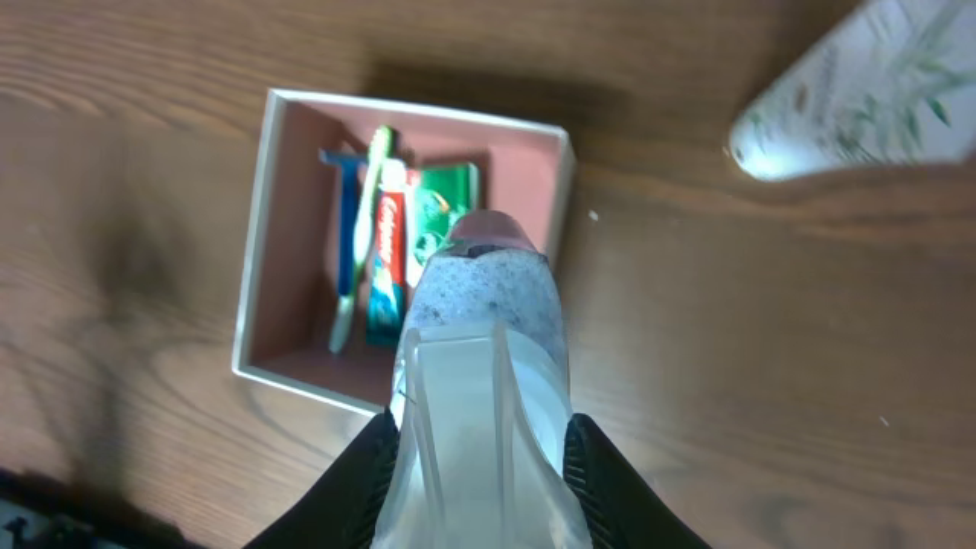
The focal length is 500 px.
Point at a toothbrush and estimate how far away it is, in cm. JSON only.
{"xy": [382, 145], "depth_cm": 37.6}
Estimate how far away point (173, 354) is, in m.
0.46
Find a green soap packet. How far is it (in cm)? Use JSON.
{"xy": [446, 191], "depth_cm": 35.5}
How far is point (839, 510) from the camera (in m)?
0.33
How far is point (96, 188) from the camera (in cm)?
47.2
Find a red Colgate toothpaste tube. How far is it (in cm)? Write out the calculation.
Pixel: (388, 298)
Endpoints: (384, 345), (395, 161)
Apparent span = √((395 − 384)² + (345 − 161)²) = 184 px
True span ≈ 14.5 cm
Depth = focal length × true span ÷ apparent span = 500 × 14.5 ÷ 184 = 39.4 cm
